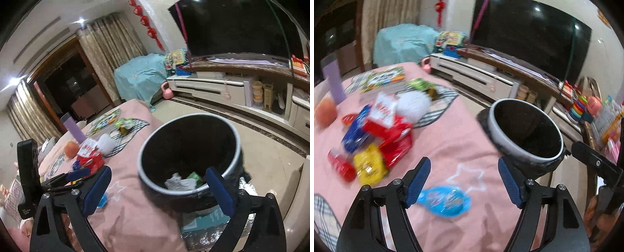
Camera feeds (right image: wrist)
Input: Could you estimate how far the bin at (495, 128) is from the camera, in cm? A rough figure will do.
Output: 22 centimetres
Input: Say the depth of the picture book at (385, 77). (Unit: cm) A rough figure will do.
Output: 33 centimetres
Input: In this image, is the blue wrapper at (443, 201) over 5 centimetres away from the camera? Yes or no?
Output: Yes
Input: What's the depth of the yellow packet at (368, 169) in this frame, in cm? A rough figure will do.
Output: 12 centimetres
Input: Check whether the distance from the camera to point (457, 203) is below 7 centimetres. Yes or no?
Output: No
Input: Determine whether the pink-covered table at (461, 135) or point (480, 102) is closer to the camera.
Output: The pink-covered table at (461, 135)
